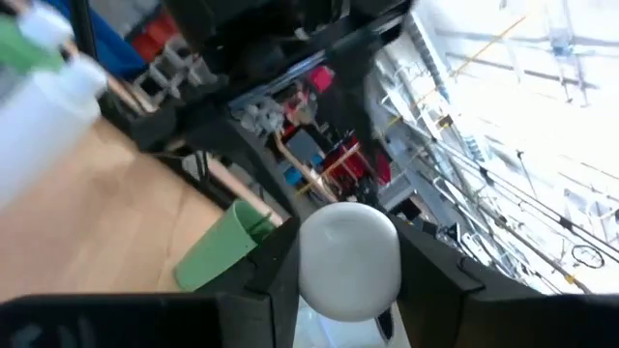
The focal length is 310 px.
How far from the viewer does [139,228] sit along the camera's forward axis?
0.407 metres

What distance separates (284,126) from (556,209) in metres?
4.121

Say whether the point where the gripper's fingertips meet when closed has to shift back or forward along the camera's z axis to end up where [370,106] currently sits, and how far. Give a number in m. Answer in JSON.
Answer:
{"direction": "forward", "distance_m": 0.073}

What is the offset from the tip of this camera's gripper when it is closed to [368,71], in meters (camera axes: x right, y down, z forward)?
(0.022, -0.078, 0.067)

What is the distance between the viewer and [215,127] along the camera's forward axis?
0.586ft

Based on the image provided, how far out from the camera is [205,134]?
0.589 feet

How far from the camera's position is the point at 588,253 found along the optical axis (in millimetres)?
3866

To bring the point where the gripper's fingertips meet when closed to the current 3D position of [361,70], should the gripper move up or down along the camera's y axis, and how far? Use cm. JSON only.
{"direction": "up", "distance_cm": 7.8}

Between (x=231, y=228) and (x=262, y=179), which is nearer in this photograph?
(x=262, y=179)

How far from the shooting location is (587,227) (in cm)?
389.7

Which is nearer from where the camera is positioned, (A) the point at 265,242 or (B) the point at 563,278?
(A) the point at 265,242

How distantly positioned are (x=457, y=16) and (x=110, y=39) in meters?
3.390

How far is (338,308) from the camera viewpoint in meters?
0.084

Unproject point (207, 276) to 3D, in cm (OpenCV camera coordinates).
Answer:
(-12.7, 12.4, 38.4)

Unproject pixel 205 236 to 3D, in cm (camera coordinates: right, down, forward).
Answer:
(-13.4, 7.7, 39.7)

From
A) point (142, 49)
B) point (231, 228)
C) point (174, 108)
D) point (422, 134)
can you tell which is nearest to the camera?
point (174, 108)

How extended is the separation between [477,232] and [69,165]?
571.6 cm

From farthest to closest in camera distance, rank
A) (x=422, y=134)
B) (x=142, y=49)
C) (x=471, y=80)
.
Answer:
(x=422, y=134) > (x=471, y=80) > (x=142, y=49)

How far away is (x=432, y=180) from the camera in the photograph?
5302 millimetres

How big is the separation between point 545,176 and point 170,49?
458.4cm

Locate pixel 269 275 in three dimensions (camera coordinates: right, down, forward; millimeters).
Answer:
(-9, 21, 65)

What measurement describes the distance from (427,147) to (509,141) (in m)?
1.253

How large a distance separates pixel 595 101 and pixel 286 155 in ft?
9.615

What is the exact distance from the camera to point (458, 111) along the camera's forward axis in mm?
4682

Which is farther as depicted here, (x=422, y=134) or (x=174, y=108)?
(x=422, y=134)

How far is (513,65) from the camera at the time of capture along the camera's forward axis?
10.936 ft

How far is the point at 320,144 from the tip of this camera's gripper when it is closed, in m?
2.208
